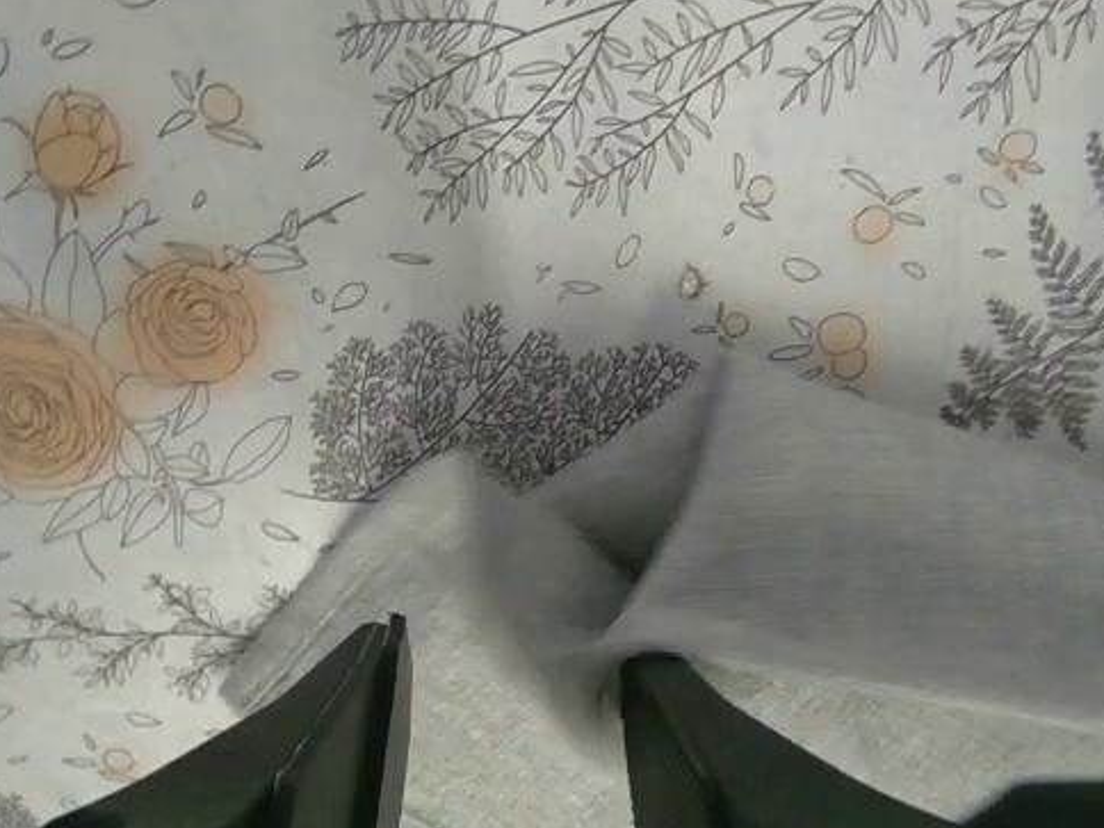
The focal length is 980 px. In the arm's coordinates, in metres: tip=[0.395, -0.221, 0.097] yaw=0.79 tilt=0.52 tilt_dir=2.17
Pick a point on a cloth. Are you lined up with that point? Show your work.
Cloth: at (984, 623)
Spot straight below the gripper: (476, 481)
Gap right in the picture ≈ 0.084 m
Gap up in the picture ≈ -0.007 m
Picture right, in the arm's axes = (cos(yaw), sin(yaw)) = (cos(0.79), sin(0.79)) = (0.704, 0.710)
Picture up, in the arm's axes = (-sin(yaw), cos(yaw)) = (-0.710, 0.704)
Move = gap right × picture right + gap up × picture up = 0.084 × (0.704, 0.710) + (-0.007) × (-0.710, 0.704) = (0.064, 0.055) m
New position = tip + move = (0.395, -0.221) + (0.064, 0.055) = (0.459, -0.166) m
Distance to move = √(0.064² + 0.055²) = 0.084 m
Lined up (within 0.02 m)? 0.084 ≥ 0.02, so no
